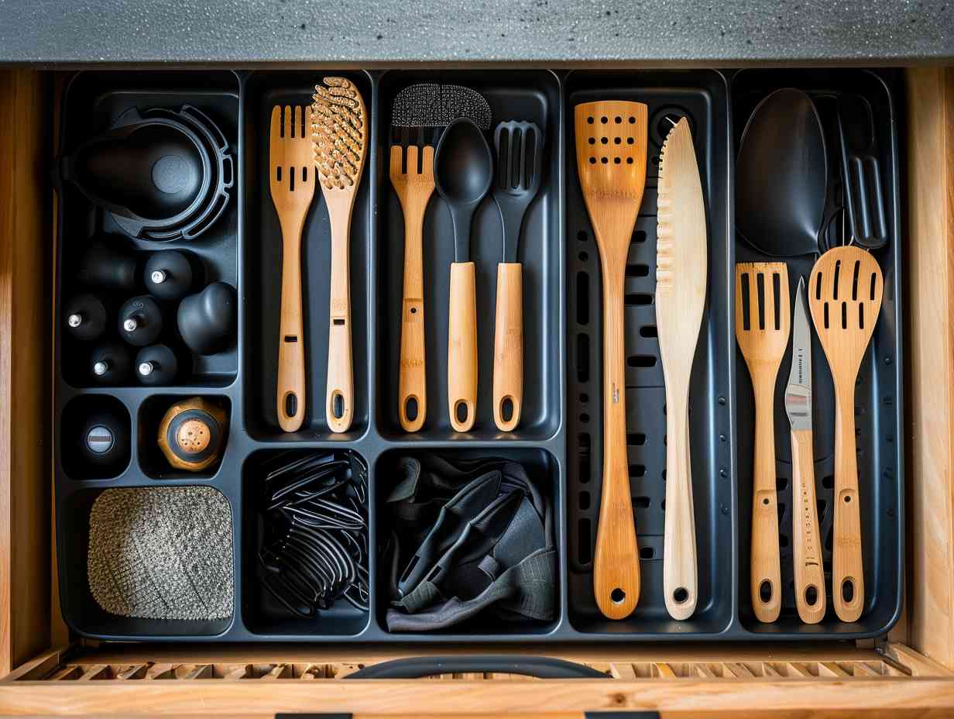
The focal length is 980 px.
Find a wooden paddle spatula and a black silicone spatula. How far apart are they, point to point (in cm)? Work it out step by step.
Wooden paddle spatula: pixel (613, 234), depth ≈ 66.5 cm
Black silicone spatula: pixel (509, 272), depth ≈ 66.5 cm
Gap across the image ≈ 7.5 cm
Depth gap = 66.5 − 66.5 = 0.0 cm
Total distance = √(gap across the image² + depth gap²) = √(7.5² + 0.0²) = 7.5 cm
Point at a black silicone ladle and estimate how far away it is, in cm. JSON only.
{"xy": [463, 201], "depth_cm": 67.6}
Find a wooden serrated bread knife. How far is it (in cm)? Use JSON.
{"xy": [678, 350], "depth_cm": 65.9}
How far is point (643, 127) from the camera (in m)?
0.67
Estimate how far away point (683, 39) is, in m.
0.53
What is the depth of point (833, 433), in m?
0.67
